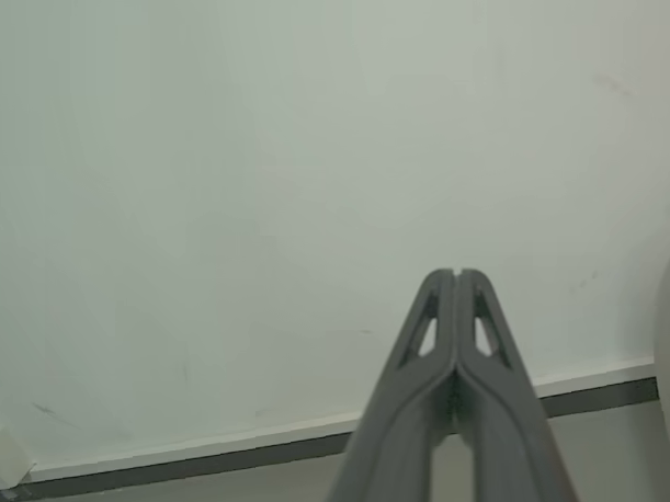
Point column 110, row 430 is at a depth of 94.1 centimeters.
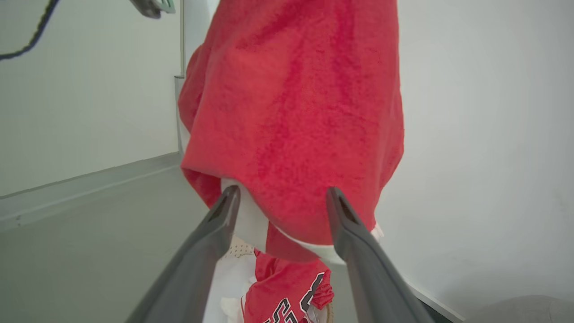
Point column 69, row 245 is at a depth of 56.3 centimeters.
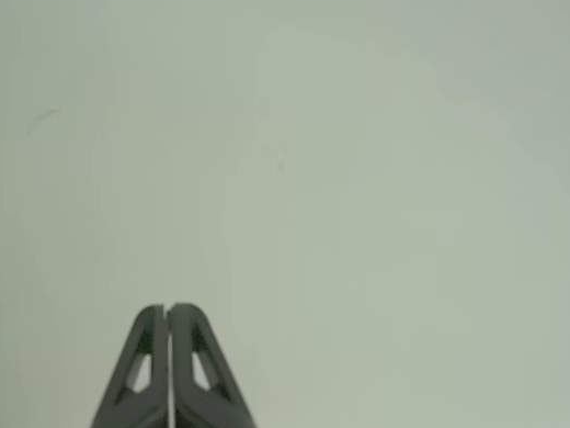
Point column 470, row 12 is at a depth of 55.5 centimeters.
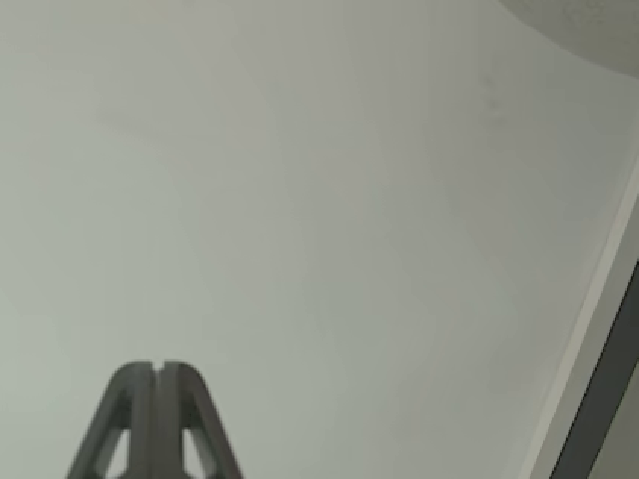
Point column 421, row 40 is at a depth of 58.3 centimeters.
